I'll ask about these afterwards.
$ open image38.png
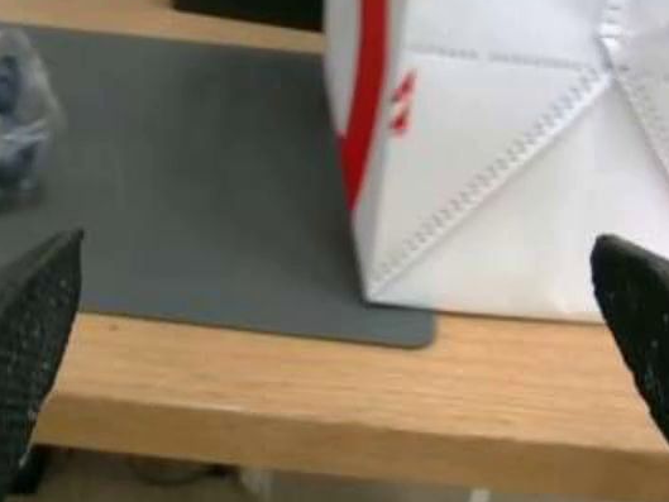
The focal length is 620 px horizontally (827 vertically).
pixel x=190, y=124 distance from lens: 456 mm
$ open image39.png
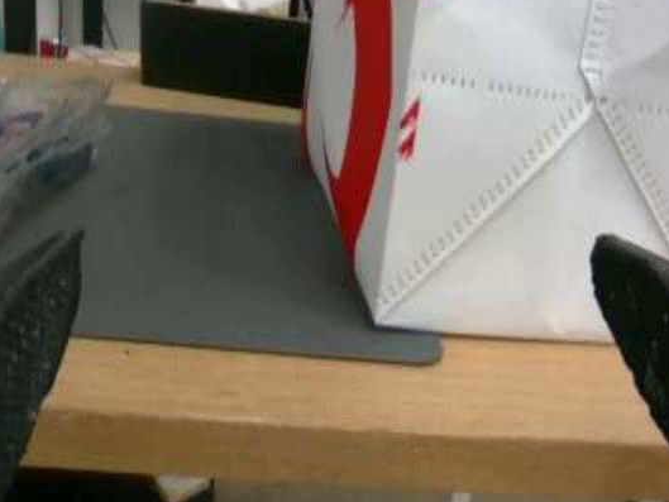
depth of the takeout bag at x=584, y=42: 292 mm
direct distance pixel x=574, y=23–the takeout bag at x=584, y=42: 9 mm
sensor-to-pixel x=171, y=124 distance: 590 mm
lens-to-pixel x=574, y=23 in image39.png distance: 288 mm
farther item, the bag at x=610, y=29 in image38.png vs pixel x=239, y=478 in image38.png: Pixel x=239, y=478 in image38.png
